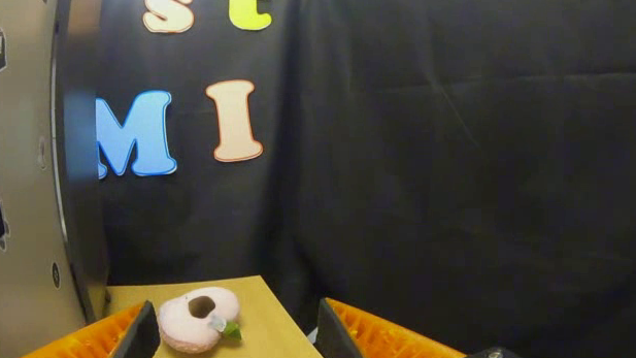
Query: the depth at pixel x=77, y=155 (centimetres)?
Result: About 45.0 cm
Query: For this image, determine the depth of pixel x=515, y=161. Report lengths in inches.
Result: About 23.6 in
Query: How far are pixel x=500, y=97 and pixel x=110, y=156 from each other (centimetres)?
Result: About 108.3 cm
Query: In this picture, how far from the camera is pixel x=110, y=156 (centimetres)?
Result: About 88.3 cm
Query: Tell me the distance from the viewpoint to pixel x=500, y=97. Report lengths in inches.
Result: About 24.1 in
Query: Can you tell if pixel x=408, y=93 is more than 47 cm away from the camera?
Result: Yep
